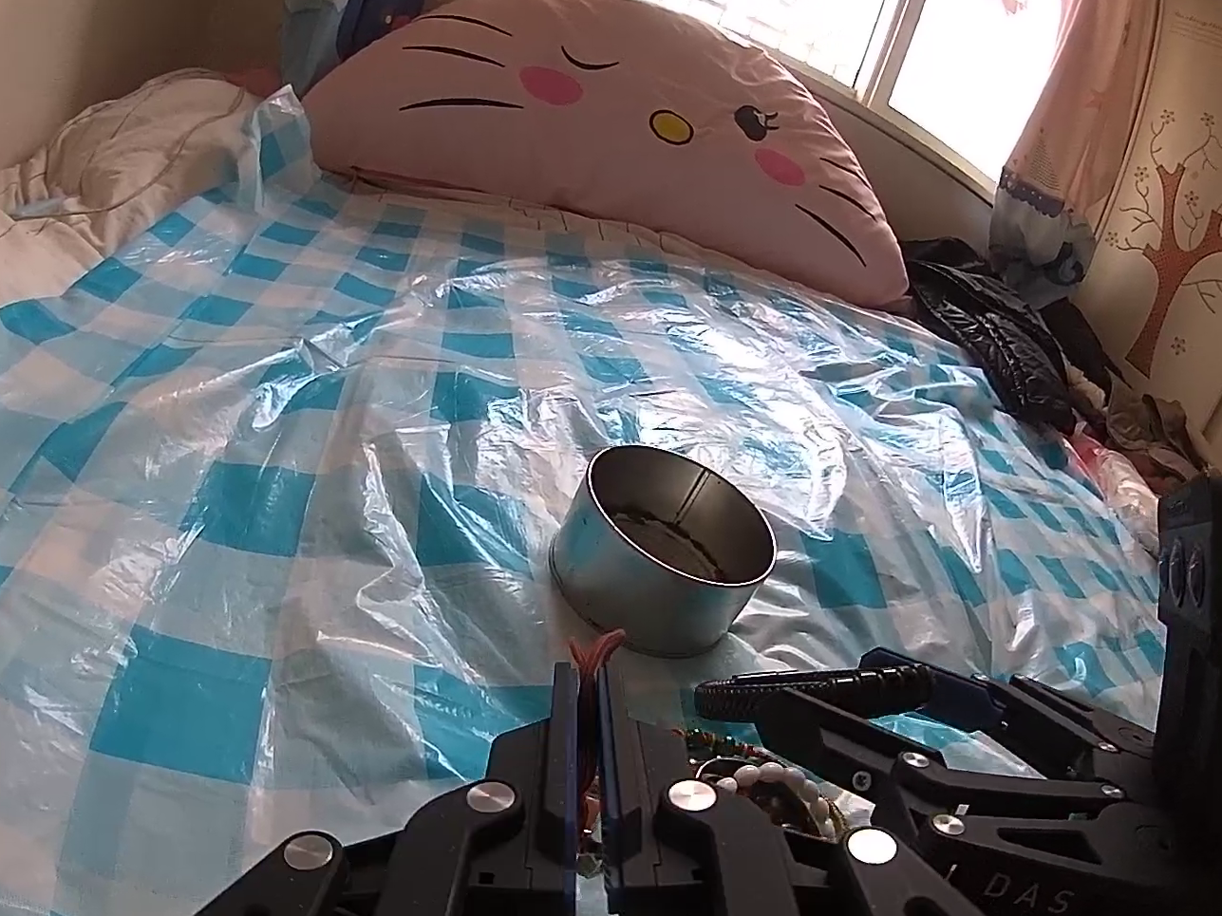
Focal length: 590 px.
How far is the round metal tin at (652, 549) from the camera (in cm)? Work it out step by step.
Physical size ≈ 8.8 cm
Edges: (572, 502), (746, 603)
Apparent size = √((746 − 572)² + (603 − 502)²) = 201 px
Distance = focal length × physical size ÷ apparent size = 590 × 8.8 ÷ 201 = 25.8 cm
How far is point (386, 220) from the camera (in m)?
0.66
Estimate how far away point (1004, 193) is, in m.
0.95
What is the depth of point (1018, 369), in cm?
79.0
